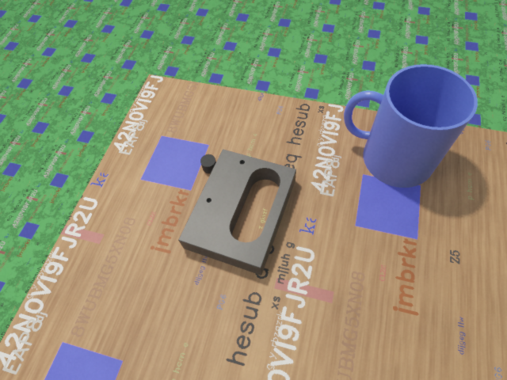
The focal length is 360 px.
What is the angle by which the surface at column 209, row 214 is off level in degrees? 0 deg
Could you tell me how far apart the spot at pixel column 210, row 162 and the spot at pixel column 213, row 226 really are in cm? 10 cm
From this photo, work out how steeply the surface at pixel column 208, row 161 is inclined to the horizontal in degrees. 1 deg
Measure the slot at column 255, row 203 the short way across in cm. 4 cm
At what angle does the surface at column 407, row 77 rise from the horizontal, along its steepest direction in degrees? 90 deg
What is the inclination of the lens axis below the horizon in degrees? 61 deg
